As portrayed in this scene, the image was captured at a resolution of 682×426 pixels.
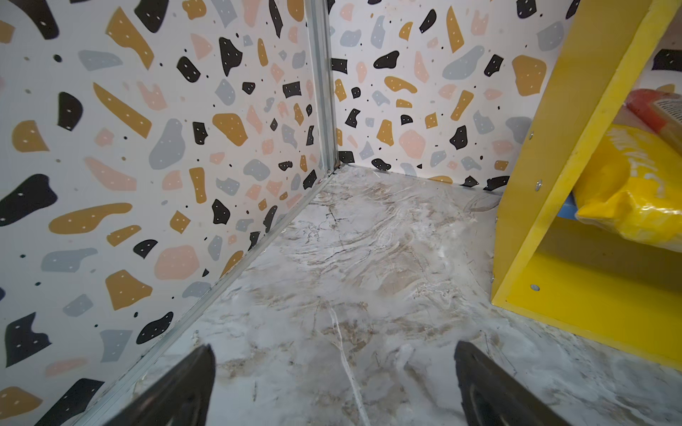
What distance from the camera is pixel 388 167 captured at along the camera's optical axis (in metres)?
0.582

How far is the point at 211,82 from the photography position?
1.094 feet

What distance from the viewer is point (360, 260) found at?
362 mm

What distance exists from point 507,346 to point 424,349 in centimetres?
9.0

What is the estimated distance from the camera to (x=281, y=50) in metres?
0.425

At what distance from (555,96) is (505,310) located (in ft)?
0.763

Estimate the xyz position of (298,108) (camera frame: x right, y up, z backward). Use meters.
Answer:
(-0.080, 0.225, -0.496)

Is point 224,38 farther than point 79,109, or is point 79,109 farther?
point 224,38

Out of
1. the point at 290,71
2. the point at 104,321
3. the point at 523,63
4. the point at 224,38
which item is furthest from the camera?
the point at 290,71

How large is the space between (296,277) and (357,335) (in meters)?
0.119

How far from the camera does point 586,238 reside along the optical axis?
34.4 centimetres

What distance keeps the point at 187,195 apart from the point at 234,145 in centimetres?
10.5

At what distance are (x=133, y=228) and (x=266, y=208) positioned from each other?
0.728ft

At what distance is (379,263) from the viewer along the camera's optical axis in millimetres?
355

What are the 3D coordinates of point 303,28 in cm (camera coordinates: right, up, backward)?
(-6.3, 34.9, -45.6)

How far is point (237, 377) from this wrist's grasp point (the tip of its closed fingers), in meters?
0.214

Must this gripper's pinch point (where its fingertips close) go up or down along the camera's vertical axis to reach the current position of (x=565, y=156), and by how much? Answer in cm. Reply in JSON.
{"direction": "up", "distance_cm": 10.1}

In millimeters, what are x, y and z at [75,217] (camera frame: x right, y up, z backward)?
(-269, 7, -246)

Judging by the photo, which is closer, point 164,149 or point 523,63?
point 164,149

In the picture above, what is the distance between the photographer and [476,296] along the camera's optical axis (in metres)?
0.302

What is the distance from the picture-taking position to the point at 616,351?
24.7 cm

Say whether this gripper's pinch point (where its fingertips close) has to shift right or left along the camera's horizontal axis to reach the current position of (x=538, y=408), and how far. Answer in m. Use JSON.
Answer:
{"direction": "right", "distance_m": 0.054}

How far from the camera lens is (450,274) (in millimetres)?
329

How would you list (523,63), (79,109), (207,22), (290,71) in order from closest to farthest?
1. (79,109)
2. (207,22)
3. (523,63)
4. (290,71)

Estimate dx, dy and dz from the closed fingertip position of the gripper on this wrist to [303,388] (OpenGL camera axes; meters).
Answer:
(-0.032, -0.103, -0.144)

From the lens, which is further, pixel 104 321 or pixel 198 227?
pixel 198 227

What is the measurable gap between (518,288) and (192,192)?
45.1 centimetres
